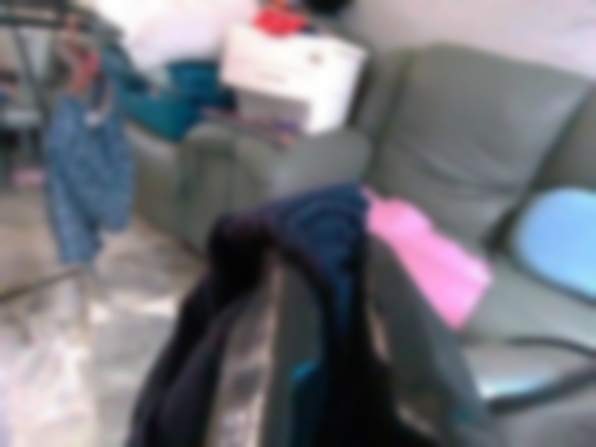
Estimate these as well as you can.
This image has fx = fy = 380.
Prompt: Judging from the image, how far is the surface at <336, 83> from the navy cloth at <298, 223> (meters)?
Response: about 1.213 meters

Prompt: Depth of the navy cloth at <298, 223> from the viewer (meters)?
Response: about 0.074 meters

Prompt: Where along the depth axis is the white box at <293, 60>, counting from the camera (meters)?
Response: about 1.108 meters

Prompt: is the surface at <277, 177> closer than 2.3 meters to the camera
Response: yes

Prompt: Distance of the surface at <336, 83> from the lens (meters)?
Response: about 1.197 meters

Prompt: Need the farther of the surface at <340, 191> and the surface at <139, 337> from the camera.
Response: the surface at <139, 337>

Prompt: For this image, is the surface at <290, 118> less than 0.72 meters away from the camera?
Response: no

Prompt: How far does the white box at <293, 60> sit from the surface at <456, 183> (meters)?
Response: about 0.621 meters

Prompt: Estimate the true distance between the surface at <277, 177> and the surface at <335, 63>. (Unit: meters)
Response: about 0.393 meters

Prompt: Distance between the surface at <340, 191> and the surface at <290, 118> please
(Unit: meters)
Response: about 1.155 meters

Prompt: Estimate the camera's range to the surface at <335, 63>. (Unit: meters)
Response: about 1.131 meters

